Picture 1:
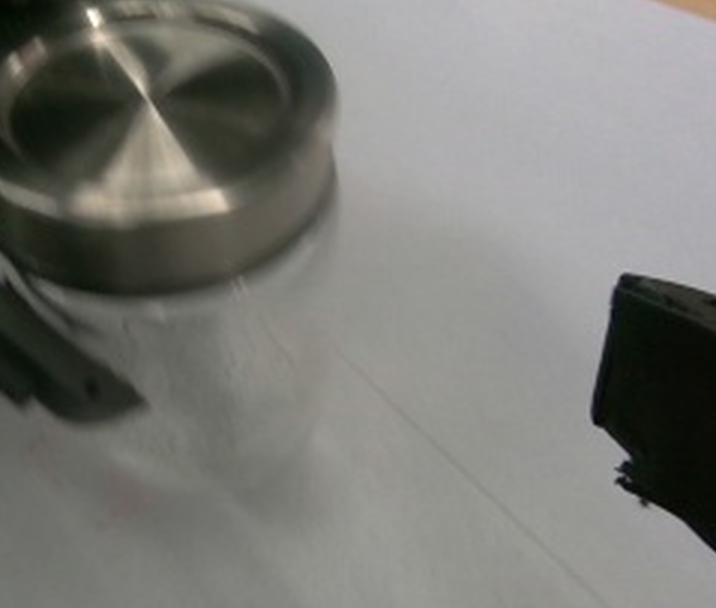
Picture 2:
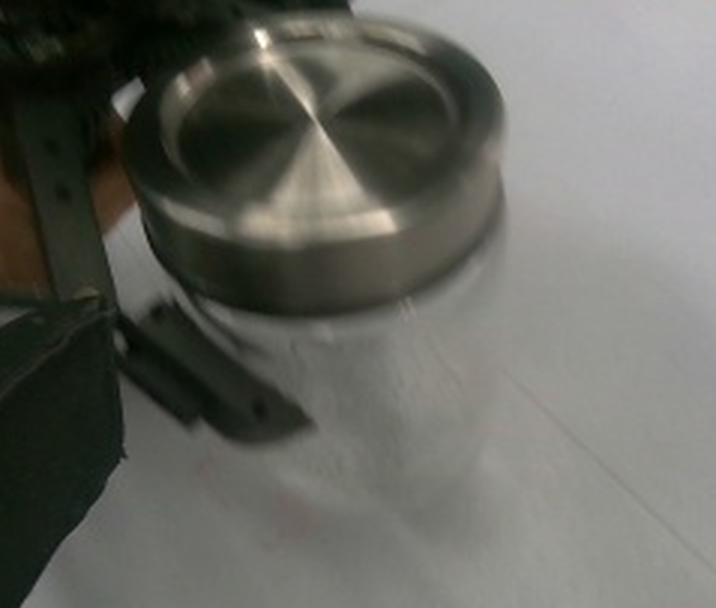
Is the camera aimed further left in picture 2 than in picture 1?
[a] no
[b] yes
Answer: b
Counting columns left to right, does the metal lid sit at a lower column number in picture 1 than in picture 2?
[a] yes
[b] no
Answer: a
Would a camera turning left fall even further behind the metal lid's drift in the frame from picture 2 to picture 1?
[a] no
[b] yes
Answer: a
